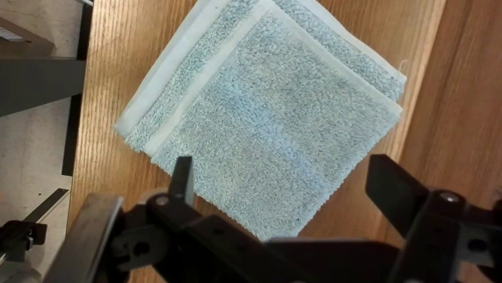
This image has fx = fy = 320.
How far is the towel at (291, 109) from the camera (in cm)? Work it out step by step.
Real size: about 16.0 cm
Edge pixels: (214, 204), (334, 57)
Apparent size = sqrt((334 - 214)^2 + (204 - 57)^2) = 190 px
Depth = focal length * real size / apparent size = 320 * 16.0 / 190 = 26.9 cm
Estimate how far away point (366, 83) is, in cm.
27.4
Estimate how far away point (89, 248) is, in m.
0.088
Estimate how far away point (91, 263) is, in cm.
8.3
